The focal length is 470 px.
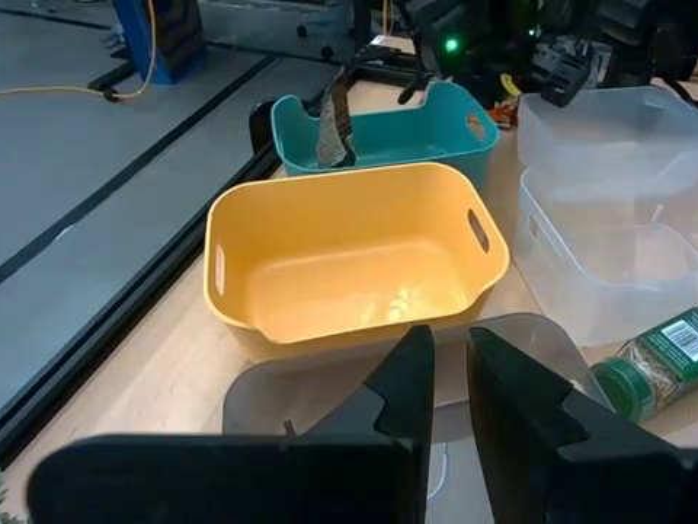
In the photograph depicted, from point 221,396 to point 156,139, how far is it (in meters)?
2.203

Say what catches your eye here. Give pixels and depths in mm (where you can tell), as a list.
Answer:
- green-capped glass spice jar [666,364]
- yellow plastic tray [346,182]: 395 mm
- smoky grey translucent tray [288,401]: 305 mm

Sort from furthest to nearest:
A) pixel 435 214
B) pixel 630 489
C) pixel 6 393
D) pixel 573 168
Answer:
pixel 6 393 > pixel 573 168 > pixel 435 214 > pixel 630 489

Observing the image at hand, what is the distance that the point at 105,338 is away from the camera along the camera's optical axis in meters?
0.364

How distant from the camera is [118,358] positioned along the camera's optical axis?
0.370m

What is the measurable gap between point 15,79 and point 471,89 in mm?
3139

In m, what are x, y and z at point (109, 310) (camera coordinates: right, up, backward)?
(-0.182, -0.038, -0.378)

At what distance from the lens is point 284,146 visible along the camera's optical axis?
18.63 inches

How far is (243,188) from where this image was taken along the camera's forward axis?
38.0 centimetres

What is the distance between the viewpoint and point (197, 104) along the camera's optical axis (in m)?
2.507

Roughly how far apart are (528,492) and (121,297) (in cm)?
38.2

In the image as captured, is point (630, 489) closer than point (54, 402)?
Yes

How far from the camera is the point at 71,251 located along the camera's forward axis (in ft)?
5.767

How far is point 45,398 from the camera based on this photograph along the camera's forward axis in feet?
1.096

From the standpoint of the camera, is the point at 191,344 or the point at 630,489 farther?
the point at 191,344

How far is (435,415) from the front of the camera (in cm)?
32.1

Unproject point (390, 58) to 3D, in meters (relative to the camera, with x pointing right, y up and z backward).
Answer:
(0.063, 0.304, -0.704)

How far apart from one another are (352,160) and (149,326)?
0.237 meters
